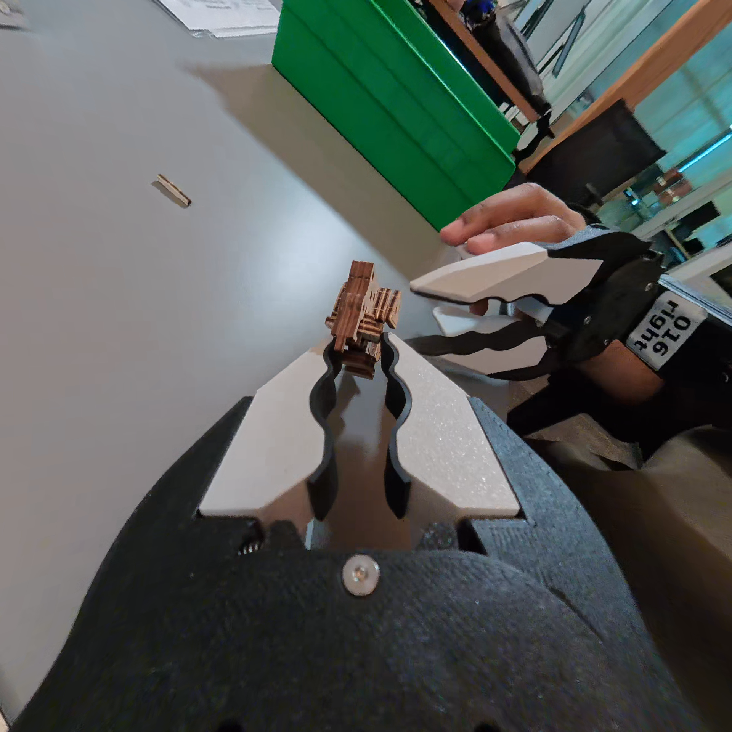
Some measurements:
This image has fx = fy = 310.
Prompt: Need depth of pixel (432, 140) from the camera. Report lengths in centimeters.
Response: approx. 31.9 cm

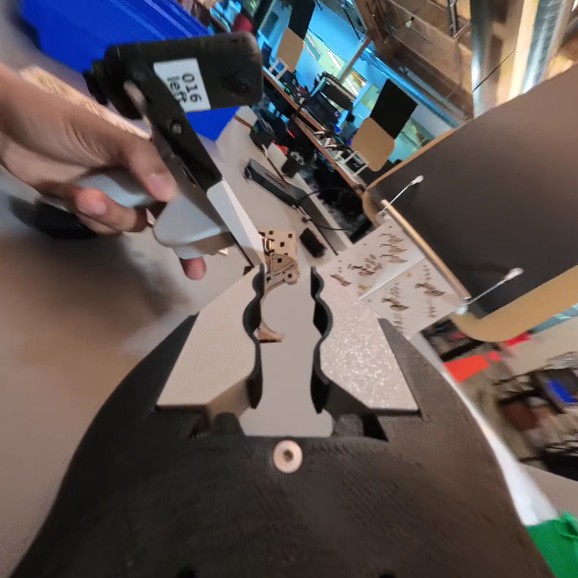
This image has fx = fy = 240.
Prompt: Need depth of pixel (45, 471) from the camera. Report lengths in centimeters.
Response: approx. 11.5 cm

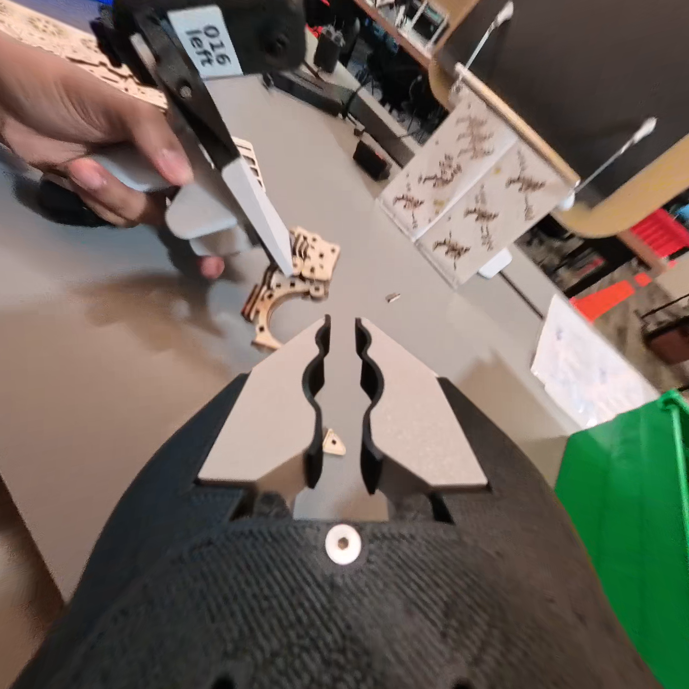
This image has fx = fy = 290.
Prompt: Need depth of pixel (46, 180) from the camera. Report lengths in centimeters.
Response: approx. 17.6 cm

